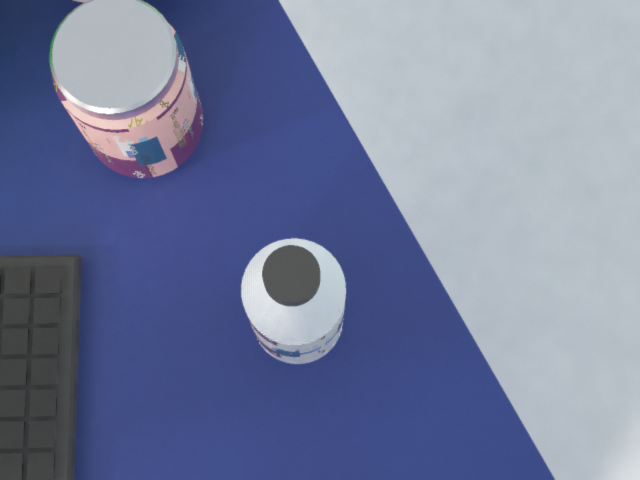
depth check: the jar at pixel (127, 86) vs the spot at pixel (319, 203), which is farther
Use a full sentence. When the jar at pixel (127, 86) and the spot at pixel (319, 203) are compared by camera distance, the farther is the spot at pixel (319, 203).
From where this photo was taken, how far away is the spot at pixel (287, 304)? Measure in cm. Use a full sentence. The distance from the camera to the spot at pixel (287, 304) is 56.9 centimetres.
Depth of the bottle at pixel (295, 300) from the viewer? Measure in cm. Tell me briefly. The bottle at pixel (295, 300) sits 56.2 centimetres from the camera.
